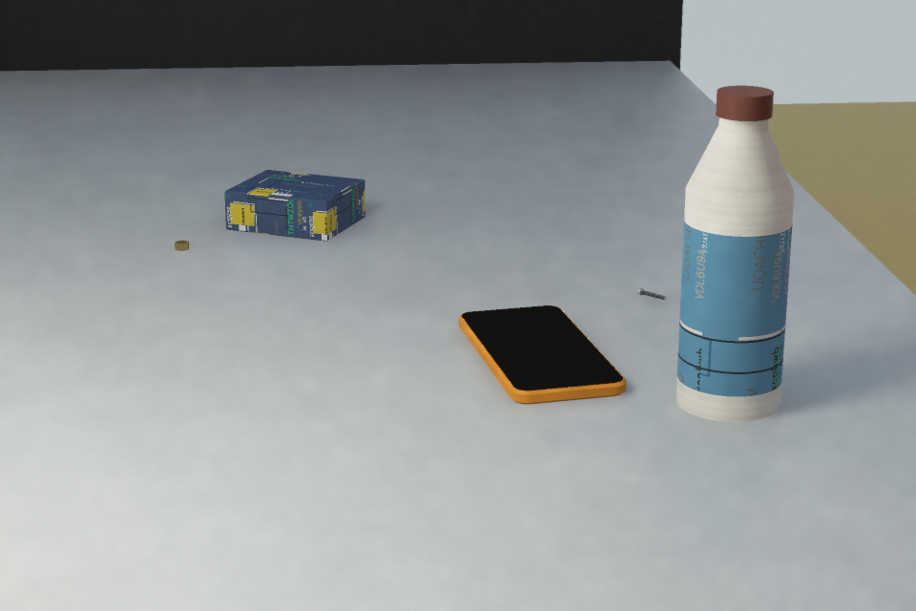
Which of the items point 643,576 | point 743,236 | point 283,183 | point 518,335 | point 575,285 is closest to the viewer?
point 643,576

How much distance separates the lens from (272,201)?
4.133 ft

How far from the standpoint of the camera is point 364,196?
1307 millimetres

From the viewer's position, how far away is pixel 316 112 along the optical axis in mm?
1670

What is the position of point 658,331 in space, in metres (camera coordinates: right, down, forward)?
(0.127, 0.017, 1.068)

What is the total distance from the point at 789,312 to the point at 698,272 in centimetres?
20.9

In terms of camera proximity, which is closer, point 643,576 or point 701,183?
point 643,576

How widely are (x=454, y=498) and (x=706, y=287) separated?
188mm

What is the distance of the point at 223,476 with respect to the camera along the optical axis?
0.862 m

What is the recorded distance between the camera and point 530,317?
1069 millimetres

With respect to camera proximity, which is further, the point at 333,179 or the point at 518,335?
the point at 333,179

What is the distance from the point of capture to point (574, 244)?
124.5cm

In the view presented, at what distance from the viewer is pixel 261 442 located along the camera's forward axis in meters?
0.903

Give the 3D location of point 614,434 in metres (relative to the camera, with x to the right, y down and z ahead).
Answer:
(0.085, 0.070, 0.913)

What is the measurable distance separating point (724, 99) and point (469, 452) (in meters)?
0.230

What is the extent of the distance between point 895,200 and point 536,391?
12.683 ft

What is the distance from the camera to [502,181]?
4.647 ft
